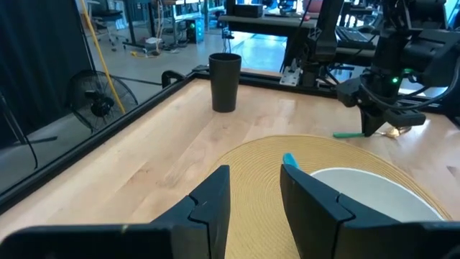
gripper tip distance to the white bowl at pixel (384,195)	10.0 in.
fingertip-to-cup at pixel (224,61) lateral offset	Left 1.1 in.
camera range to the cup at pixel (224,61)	19.8 in.
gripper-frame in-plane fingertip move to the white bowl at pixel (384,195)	Right 6.9 in / down 4.5 in.
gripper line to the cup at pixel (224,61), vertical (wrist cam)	Up 1.1 in.
